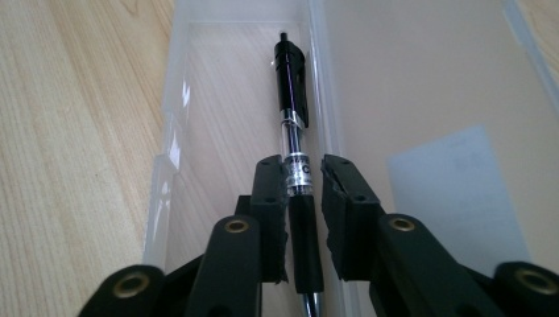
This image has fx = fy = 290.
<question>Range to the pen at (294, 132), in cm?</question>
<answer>~12.2 cm.</answer>
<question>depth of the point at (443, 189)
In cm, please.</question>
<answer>~13.9 cm.</answer>
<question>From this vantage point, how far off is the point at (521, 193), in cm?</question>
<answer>~14.1 cm.</answer>
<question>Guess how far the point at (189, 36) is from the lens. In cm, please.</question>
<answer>~16.6 cm.</answer>
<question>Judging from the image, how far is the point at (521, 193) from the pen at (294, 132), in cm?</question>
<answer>~11.8 cm.</answer>
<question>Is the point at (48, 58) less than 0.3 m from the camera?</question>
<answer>Yes.</answer>
